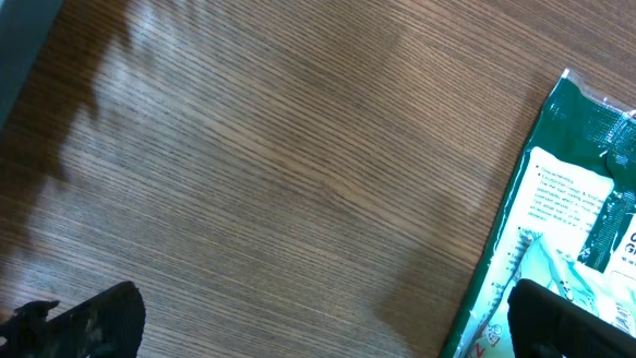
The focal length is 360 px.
**Tell me how far it is between pixel [470, 264] and pixel [140, 185]. [cm] Return JSON.**
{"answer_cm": 18.5}

**Pixel [117, 191] and pixel [192, 70]: distance in cm? Return JSON.**
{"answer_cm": 7.1}

**Estimate how far pixel [218, 218] lies from pixel [220, 289] in the physical scene. [cm] Return JSON.**
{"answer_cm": 3.7}

**How much distance separates the camera from pixel [81, 72] in cm? Return JSON.**
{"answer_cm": 17.3}

**What's the range from the camera to pixel [117, 191] in cm? Return JSON.**
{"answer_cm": 17.8}

**Say the depth of pixel [140, 185]. [cm] Return JSON.**
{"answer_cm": 17.9}

**distance camera pixel [470, 264]
[cm] Return JSON.**
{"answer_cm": 20.2}

**If I'm looking through this camera, how far away is pixel [218, 218] in cm? Return JSON.**
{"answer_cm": 18.4}

